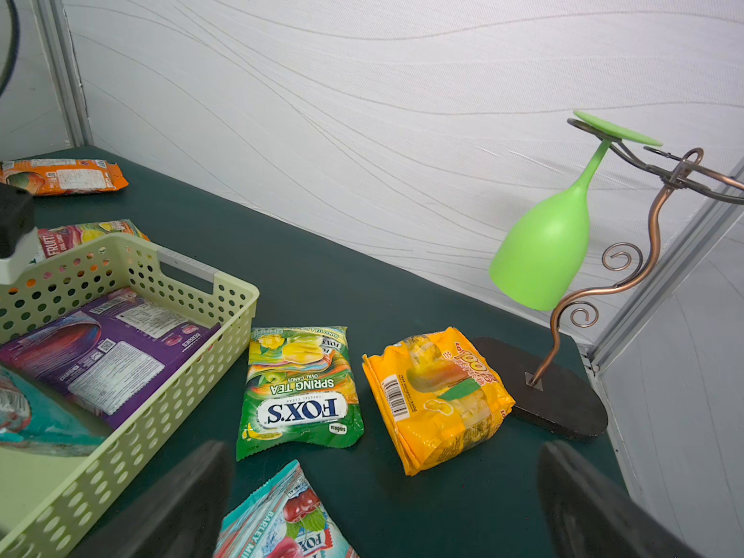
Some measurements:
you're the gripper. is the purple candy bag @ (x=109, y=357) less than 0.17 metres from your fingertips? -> no
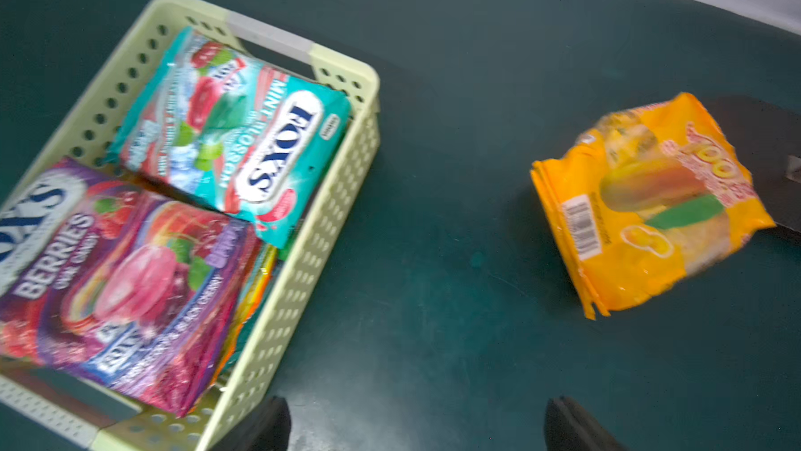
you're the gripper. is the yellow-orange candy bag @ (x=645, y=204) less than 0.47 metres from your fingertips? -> yes
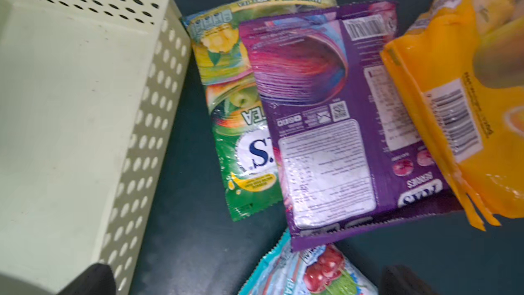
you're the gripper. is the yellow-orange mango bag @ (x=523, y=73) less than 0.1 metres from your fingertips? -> no
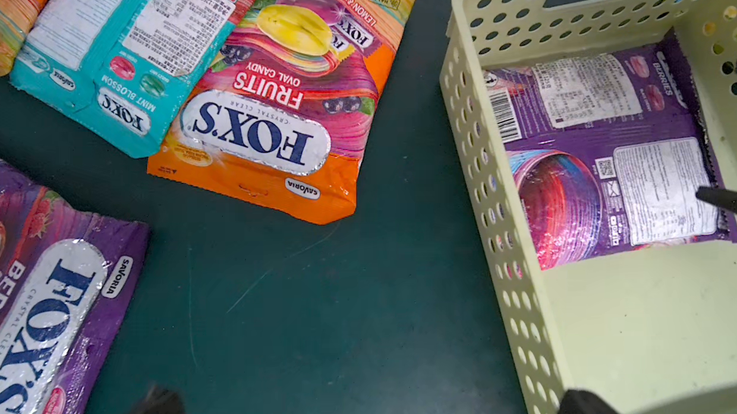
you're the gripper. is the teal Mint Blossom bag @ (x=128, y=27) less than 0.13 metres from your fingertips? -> no
